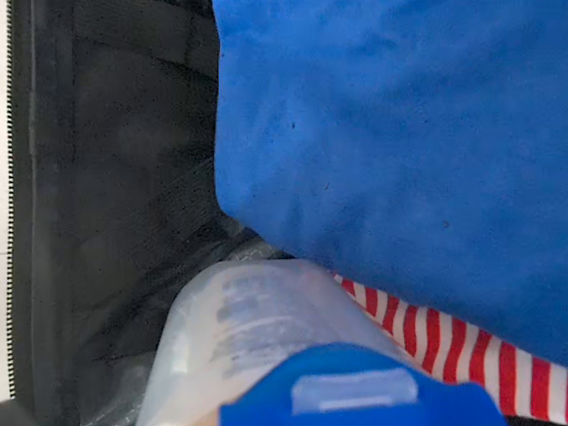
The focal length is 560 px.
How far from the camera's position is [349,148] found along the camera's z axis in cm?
17.5

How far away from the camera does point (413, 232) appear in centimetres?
15.5

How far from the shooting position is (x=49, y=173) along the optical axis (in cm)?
22.8

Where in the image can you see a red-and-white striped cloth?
(527,376)

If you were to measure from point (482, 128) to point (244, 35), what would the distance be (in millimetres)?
105

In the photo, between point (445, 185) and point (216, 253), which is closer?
point (445, 185)

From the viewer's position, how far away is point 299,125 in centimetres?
19.2

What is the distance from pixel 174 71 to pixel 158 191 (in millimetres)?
51

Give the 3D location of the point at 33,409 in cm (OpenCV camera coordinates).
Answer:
(-9.1, 6.9, 22.3)

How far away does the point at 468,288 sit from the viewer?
0.140 meters

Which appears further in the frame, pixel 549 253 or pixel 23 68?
pixel 23 68

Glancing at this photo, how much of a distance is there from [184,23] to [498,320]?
0.183m

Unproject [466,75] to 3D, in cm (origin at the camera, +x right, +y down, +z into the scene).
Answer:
(4.8, -3.3, 14.2)

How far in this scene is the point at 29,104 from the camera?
8.97 inches

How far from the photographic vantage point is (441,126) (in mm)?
148

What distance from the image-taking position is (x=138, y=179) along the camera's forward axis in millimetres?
243

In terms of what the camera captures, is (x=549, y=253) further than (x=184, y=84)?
No

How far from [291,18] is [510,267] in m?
0.110
